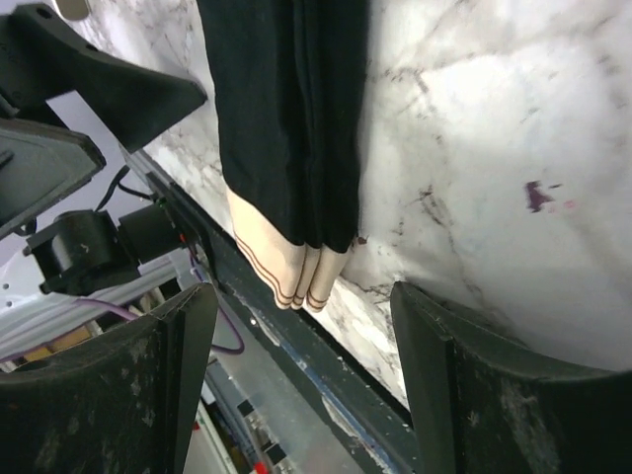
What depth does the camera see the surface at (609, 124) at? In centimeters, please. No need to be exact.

around 7 centimeters

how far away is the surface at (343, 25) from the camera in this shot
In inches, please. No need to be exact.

around 4 inches

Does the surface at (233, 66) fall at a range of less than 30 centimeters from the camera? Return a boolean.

true

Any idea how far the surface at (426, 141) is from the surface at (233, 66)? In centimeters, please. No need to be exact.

around 8 centimeters

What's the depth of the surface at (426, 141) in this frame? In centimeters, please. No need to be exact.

around 11 centimeters

